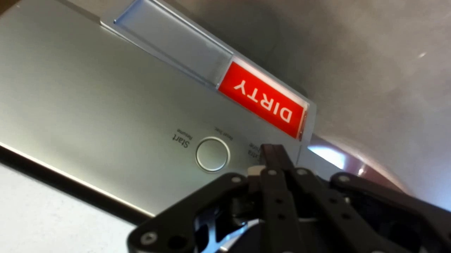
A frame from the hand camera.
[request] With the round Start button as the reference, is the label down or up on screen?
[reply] Up.
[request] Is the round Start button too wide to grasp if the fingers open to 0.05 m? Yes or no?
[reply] No.
